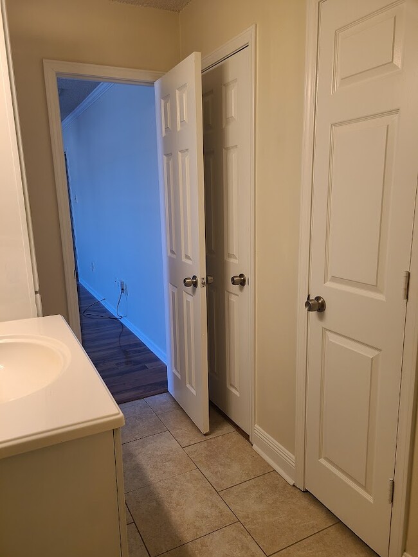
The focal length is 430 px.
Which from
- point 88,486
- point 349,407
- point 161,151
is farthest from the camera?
point 161,151

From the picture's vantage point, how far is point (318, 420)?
181cm

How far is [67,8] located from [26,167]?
90cm

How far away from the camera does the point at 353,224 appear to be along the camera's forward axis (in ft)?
5.01

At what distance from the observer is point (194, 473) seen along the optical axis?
6.97 ft

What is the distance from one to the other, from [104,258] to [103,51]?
10.1 feet

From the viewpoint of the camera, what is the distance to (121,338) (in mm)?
4133

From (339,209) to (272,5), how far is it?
939 millimetres

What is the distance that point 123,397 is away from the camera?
9.56 ft

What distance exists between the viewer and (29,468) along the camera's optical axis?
2.83 ft

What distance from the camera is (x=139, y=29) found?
2541 mm

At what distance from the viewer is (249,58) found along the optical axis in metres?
1.97

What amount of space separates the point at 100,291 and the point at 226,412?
3.47 meters

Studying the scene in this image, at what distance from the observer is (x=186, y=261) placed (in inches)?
94.7

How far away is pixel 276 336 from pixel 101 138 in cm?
353

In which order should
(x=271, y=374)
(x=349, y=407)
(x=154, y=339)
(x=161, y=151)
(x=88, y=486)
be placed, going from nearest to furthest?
(x=88, y=486)
(x=349, y=407)
(x=271, y=374)
(x=161, y=151)
(x=154, y=339)

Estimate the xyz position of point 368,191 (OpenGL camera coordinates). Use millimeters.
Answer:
(540, 294, -1447)

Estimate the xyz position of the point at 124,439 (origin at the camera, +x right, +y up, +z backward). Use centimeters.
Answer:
(-48, -91, -243)

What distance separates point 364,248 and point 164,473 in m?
1.46

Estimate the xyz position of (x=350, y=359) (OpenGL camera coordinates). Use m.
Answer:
(0.53, -0.31, -1.61)

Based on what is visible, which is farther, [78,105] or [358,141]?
[78,105]

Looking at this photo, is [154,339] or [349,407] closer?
[349,407]

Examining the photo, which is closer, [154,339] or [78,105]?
[154,339]
